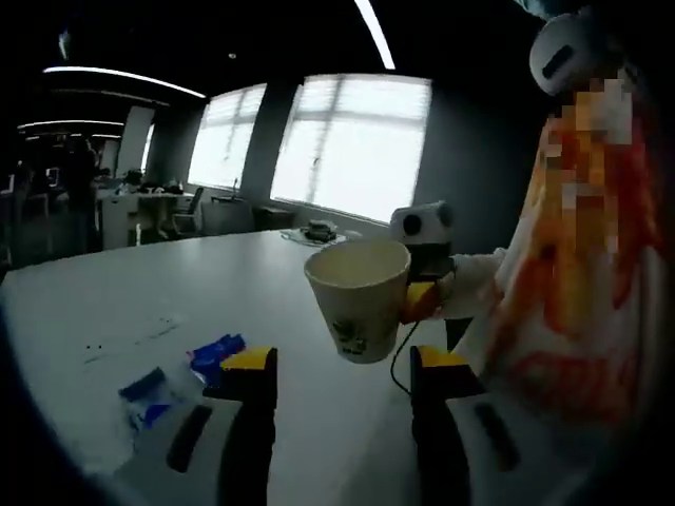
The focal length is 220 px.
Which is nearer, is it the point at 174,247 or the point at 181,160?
the point at 174,247

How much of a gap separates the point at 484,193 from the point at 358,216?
1376 millimetres

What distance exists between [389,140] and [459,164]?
2.595 feet

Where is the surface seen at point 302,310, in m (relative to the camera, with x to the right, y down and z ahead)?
(-0.118, 0.170, 0.607)

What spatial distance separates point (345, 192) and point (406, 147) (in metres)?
0.851

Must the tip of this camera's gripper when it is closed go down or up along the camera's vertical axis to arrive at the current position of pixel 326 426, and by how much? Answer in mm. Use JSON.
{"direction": "down", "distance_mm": 217}

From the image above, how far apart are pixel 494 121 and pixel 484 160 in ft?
1.629

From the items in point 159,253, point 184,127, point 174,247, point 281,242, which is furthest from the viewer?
point 184,127

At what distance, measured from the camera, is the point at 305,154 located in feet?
8.369

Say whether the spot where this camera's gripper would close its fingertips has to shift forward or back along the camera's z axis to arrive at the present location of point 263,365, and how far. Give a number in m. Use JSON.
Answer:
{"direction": "back", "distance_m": 0.037}

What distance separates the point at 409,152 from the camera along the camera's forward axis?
2.124 m

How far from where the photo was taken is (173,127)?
351.7 centimetres

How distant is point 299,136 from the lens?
2550 millimetres

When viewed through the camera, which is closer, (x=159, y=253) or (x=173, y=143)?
(x=159, y=253)

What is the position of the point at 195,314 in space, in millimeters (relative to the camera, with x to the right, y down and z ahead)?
(-354, 154, 430)

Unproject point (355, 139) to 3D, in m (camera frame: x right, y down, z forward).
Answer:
(0.135, -1.256, 2.317)

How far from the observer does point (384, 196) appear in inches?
90.68

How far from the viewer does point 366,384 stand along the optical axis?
1.222ft

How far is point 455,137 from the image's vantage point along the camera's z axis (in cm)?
185.5

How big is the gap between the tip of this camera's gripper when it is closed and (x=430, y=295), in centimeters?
8.4

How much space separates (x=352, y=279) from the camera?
17.0cm

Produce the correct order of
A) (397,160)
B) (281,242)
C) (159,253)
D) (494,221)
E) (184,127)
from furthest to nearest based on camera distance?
(184,127) > (397,160) > (494,221) > (281,242) > (159,253)

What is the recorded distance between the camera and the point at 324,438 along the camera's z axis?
9.31 inches

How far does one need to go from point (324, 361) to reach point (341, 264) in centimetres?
33.7

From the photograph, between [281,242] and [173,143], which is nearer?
[281,242]

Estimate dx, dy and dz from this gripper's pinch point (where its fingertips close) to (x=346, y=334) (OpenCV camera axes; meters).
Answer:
(0.004, 0.004, 0.012)

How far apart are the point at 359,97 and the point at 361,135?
53.6 cm
